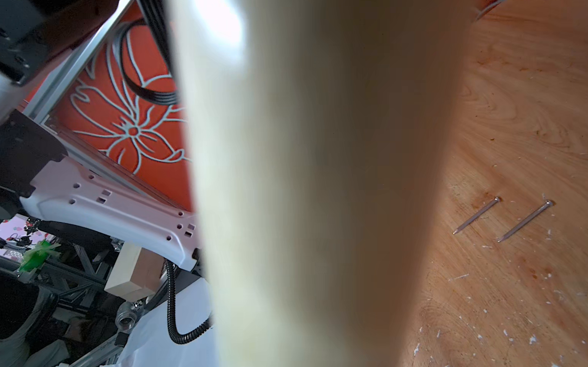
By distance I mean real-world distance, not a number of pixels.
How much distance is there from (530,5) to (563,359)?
0.506m

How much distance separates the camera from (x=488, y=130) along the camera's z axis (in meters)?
0.352

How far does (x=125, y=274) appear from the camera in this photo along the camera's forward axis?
0.606 meters

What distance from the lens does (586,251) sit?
0.737ft

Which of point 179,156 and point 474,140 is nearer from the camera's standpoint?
point 474,140

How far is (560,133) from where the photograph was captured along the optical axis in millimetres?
294

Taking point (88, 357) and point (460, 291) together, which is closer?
point (460, 291)

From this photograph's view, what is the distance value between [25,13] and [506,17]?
24.79 inches

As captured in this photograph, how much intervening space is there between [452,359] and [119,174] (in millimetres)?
668

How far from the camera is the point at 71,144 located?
541 millimetres

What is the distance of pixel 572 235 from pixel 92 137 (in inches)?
30.86

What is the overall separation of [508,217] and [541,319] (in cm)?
9.9

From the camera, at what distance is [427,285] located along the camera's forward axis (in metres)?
0.288

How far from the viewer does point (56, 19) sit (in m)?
0.145

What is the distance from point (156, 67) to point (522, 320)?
0.666 meters

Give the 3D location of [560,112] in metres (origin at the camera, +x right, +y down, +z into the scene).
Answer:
(0.320, -0.079, 0.307)

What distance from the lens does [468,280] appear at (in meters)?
0.267

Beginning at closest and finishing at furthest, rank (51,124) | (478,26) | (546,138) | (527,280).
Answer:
1. (527,280)
2. (546,138)
3. (478,26)
4. (51,124)

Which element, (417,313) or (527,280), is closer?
(527,280)

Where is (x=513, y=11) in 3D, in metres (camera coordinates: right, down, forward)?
(0.381, -0.277, 0.451)

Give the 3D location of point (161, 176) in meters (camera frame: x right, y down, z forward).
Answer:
(-0.321, -0.016, 0.628)

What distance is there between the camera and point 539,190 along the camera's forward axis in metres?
0.275

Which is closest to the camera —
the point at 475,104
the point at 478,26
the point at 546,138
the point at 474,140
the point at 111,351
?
the point at 546,138
